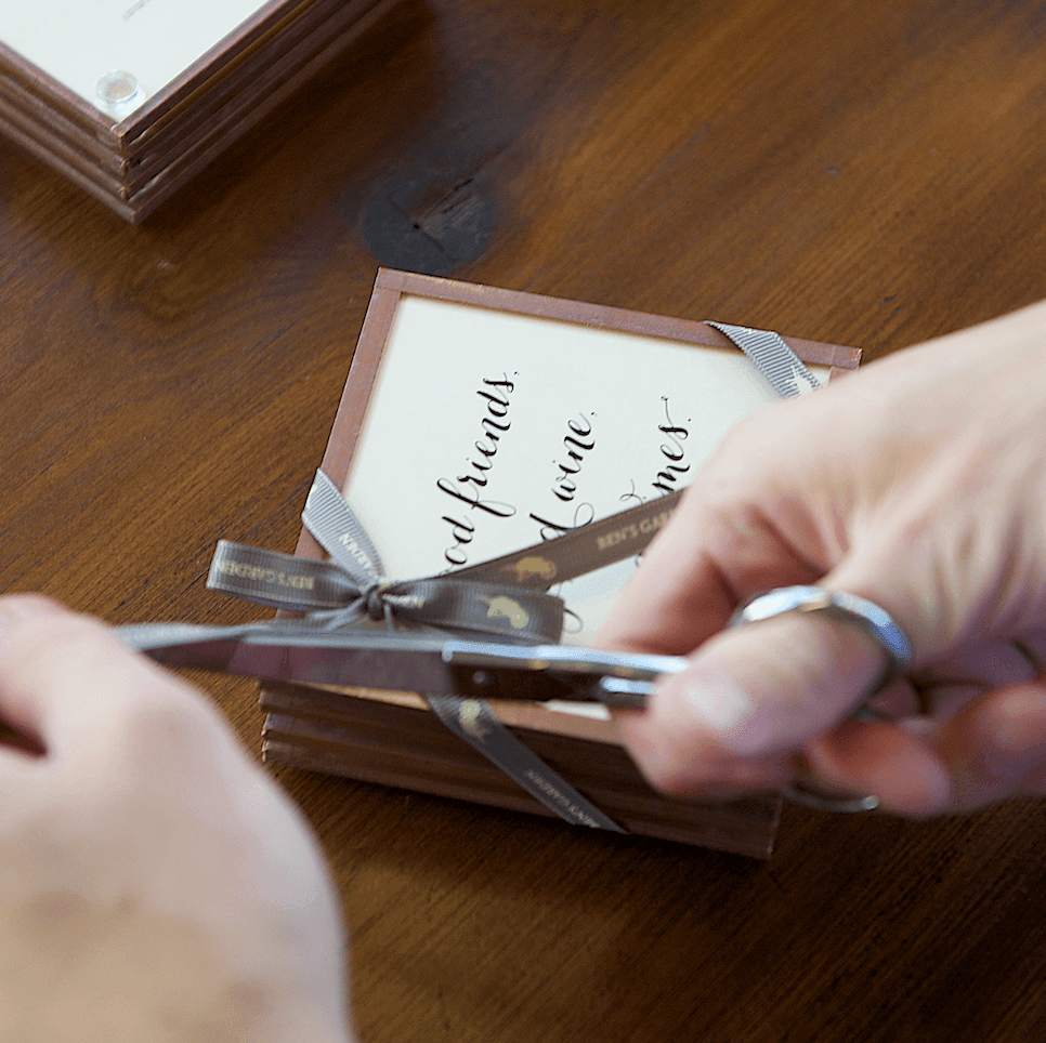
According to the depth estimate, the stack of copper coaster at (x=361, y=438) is 14 in from the camera.
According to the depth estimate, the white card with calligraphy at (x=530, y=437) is 14 in from the camera.
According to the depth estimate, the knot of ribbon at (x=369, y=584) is 13 in from the camera.
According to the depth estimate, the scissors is 12 in from the camera.
